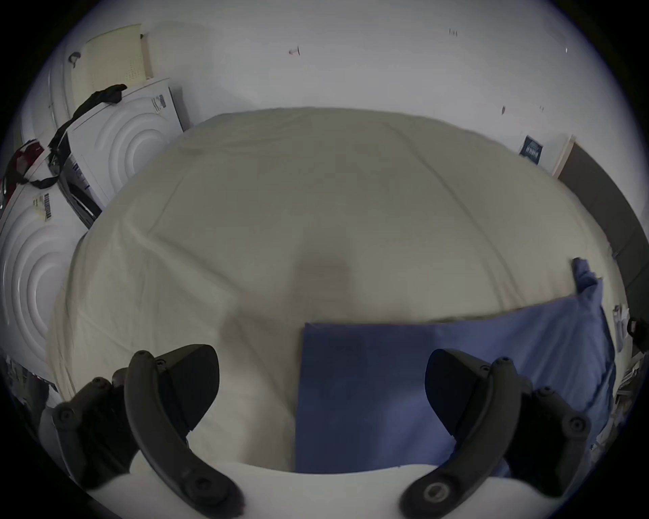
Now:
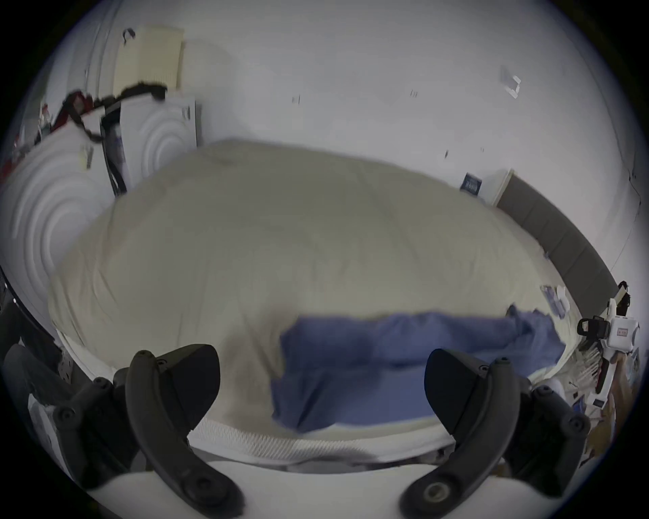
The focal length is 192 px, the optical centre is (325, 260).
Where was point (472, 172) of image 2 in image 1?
[532, 135]
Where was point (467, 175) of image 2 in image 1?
[528, 138]
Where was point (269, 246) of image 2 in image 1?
[221, 379]
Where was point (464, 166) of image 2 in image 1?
[523, 126]
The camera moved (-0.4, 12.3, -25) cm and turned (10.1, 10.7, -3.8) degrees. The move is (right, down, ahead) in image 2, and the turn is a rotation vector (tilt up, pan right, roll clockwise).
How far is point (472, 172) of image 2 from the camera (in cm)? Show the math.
In image 1: (532, 135)
Lens distortion: too large to triangulate
Depth by eye ~ 99.3 cm
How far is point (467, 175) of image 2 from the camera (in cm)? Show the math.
In image 1: (528, 138)
Lens distortion: too large to triangulate
Depth by eye ~ 101.4 cm
